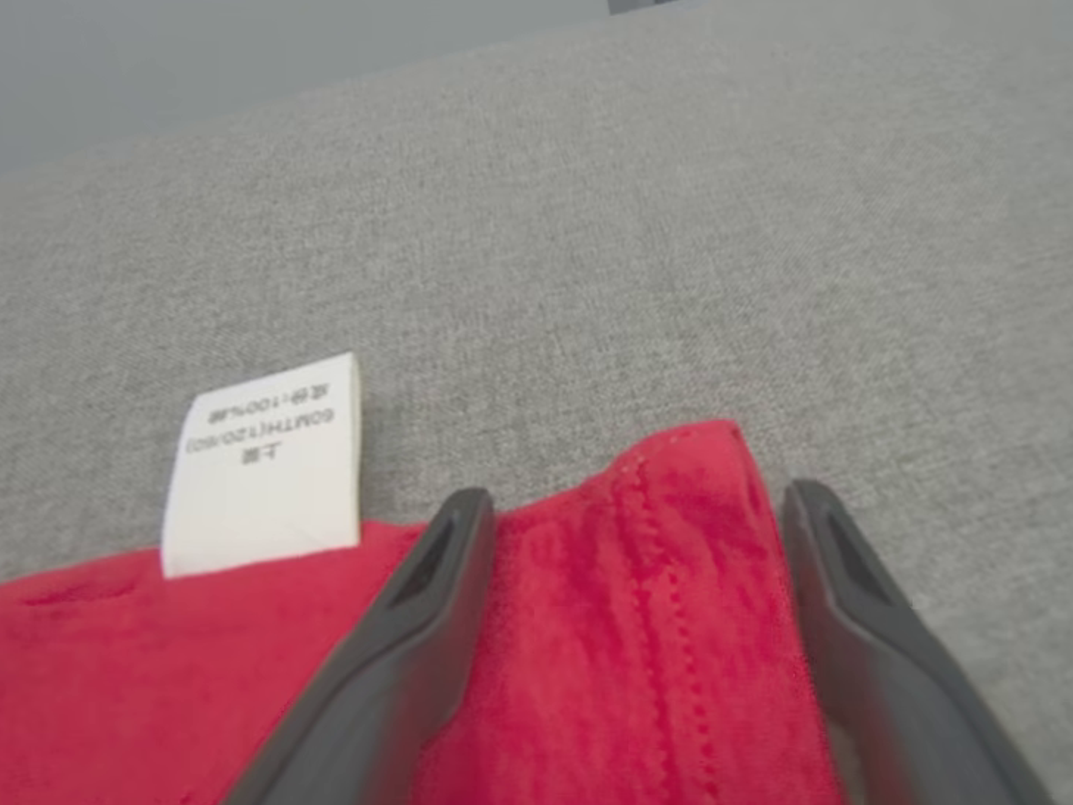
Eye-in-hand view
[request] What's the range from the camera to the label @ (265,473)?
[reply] Seen from the camera, the label @ (265,473) lies at a depth of 10.1 centimetres.
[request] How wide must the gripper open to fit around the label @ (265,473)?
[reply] The width of the label @ (265,473) is 2.7 centimetres.
